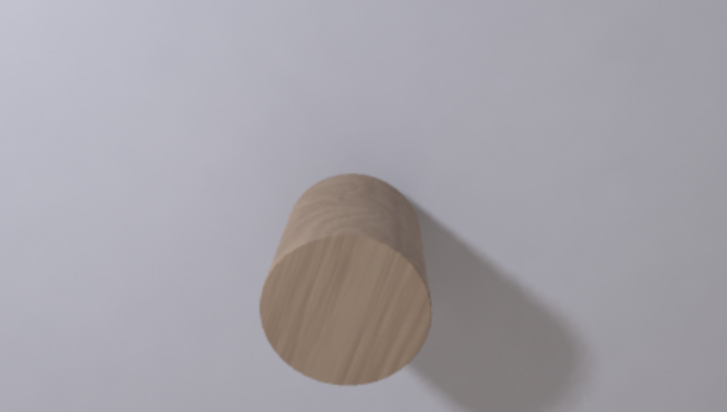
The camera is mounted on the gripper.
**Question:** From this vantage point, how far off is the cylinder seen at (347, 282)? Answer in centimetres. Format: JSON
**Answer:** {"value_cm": 21.7}

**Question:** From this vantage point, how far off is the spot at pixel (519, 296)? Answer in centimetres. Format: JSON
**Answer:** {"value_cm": 29.4}

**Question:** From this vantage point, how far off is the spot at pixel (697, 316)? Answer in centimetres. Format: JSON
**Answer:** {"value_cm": 29.5}

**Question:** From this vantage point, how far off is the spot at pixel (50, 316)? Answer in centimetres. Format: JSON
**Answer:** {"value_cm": 30.5}

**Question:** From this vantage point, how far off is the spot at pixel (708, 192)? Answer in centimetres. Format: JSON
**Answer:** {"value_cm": 27.5}

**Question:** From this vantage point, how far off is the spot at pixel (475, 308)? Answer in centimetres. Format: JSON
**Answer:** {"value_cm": 29.7}

